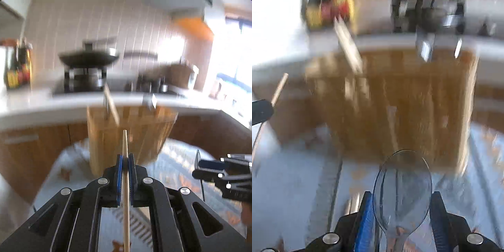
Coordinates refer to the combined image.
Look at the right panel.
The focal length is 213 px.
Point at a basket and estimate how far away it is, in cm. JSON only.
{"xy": [398, 104], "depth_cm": 21.1}
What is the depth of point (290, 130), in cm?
61.7
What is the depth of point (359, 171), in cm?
30.0
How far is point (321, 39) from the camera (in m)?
0.518
